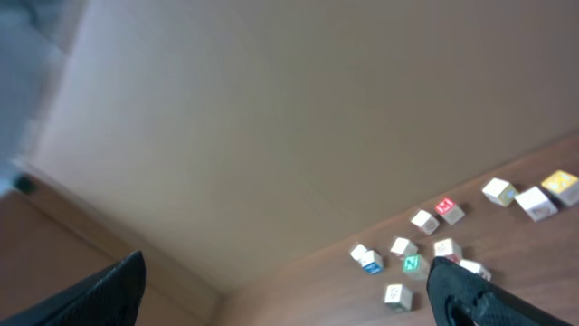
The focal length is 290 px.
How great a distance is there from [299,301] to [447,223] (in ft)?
1.278

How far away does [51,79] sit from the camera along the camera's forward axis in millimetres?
677

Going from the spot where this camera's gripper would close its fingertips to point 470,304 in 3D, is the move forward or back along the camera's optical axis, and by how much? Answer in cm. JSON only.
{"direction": "back", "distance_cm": 2.1}

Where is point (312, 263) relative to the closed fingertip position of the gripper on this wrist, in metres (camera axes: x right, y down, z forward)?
(0.069, 0.235, 0.689)

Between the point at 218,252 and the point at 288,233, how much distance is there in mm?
273

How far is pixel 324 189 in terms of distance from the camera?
2.217ft

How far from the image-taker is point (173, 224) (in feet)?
2.957

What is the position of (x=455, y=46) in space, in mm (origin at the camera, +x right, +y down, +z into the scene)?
(257, -176, 444)

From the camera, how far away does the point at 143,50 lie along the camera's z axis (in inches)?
22.64

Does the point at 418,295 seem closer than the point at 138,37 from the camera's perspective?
Yes

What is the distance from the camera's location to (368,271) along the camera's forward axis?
585mm

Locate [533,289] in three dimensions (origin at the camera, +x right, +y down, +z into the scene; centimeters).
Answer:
(30.7, 15.8, 36.2)

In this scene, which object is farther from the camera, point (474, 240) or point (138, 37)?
point (138, 37)

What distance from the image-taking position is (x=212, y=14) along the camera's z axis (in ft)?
1.642

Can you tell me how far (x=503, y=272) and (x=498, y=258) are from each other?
22 mm

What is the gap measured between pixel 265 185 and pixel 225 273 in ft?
1.500

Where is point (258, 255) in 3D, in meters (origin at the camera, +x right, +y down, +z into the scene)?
(-0.086, 0.284, 0.891)

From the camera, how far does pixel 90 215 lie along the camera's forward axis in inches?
37.80

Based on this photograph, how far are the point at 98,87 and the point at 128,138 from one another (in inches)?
5.23

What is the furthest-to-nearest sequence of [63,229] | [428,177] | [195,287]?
[195,287] > [63,229] > [428,177]

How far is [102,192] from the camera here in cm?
89.4

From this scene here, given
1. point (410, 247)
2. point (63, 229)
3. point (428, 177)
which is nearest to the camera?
point (410, 247)

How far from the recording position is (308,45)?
495mm

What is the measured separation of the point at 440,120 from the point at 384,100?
10.4 centimetres

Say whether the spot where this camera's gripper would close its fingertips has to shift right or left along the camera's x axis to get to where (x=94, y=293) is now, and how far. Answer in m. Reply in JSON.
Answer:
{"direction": "left", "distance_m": 0.046}

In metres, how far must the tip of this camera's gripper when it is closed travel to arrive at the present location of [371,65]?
0.463

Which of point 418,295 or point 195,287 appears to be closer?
point 418,295
